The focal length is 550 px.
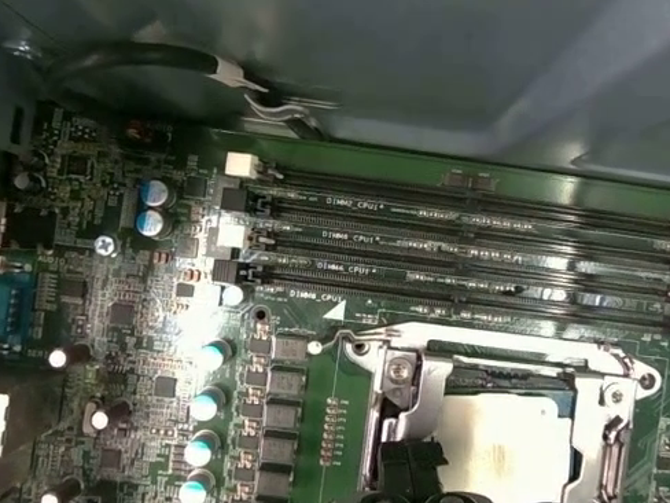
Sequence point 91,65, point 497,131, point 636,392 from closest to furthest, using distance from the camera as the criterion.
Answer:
1. point 91,65
2. point 497,131
3. point 636,392

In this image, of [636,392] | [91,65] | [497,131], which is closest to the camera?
[91,65]

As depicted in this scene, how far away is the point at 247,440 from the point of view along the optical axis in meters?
0.172

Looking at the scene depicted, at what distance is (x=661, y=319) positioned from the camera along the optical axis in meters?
0.165

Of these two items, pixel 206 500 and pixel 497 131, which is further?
pixel 206 500

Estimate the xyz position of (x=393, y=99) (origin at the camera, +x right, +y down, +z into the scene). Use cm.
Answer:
(1.5, -3.9, 14.0)

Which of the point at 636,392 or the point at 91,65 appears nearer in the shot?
the point at 91,65

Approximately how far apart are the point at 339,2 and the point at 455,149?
87mm

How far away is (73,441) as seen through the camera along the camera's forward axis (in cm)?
17.3

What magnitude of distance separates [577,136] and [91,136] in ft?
0.468

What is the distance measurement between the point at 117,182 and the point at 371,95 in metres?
0.086

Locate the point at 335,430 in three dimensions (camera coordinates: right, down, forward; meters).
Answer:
(0.000, 0.056, 0.171)

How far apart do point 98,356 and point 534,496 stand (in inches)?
5.64

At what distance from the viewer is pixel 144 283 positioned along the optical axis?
0.173 m

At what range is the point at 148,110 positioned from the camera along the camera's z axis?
0.535ft

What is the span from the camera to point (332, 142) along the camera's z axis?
17.4 centimetres

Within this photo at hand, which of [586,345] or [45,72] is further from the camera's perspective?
[586,345]

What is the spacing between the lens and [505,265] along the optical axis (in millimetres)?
169

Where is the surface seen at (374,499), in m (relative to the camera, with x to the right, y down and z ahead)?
(0.008, 0.051, 0.111)

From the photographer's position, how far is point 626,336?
16.9cm

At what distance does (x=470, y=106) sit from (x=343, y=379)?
0.091 meters

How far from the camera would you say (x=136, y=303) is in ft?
0.568

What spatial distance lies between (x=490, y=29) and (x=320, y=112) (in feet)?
0.248
